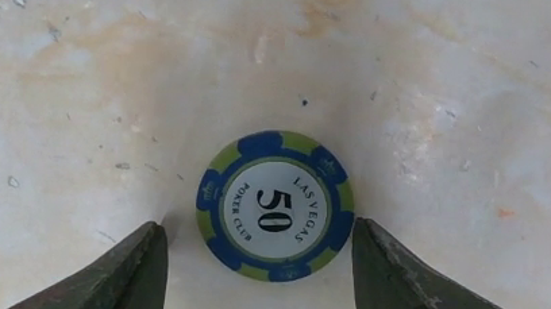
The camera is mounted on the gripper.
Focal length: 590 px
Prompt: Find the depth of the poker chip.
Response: Roughly 0.146 meters from the viewpoint.

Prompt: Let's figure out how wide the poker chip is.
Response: That'd be about 0.040 meters.

